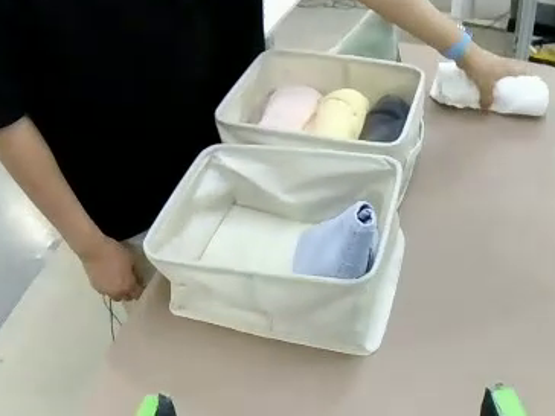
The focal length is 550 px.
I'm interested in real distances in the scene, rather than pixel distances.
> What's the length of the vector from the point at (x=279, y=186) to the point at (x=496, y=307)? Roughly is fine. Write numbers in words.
thirty-four centimetres
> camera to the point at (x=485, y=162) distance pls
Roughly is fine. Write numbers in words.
eighty-eight centimetres
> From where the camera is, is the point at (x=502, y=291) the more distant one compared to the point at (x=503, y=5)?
no
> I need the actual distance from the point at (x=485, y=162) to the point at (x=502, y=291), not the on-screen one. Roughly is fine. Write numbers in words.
twenty-seven centimetres
